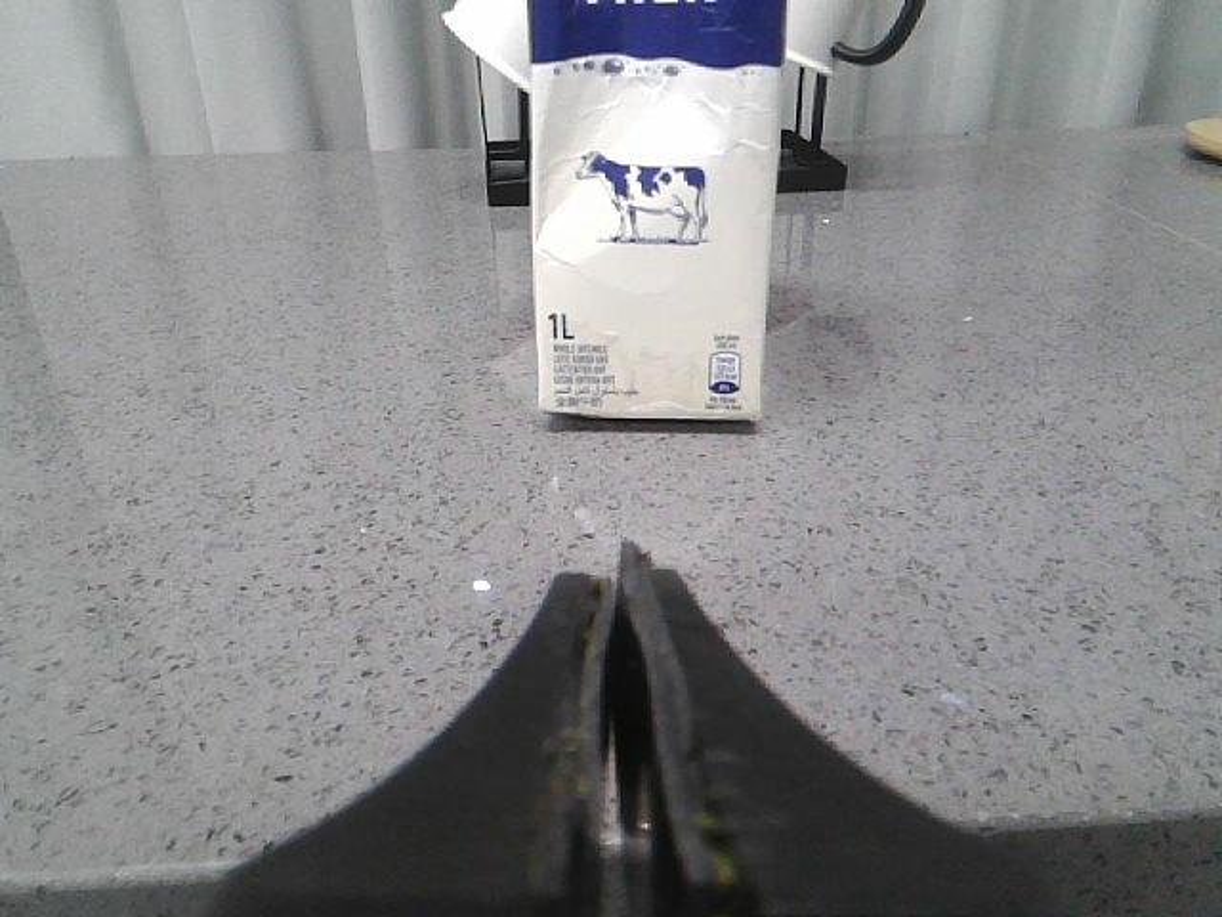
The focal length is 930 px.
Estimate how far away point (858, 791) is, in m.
0.069
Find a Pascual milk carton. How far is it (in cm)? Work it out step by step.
Pixel: (655, 128)
Edges: (533, 210), (772, 210)
Size in the image = 772 - 533 = 239 px
True size ≈ 7.1 cm
Distance from the camera = focal length · true size / size in the image = 930 · 7.1 / 239 = 27.6 cm
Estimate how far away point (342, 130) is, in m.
0.732
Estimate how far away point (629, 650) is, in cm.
10.7
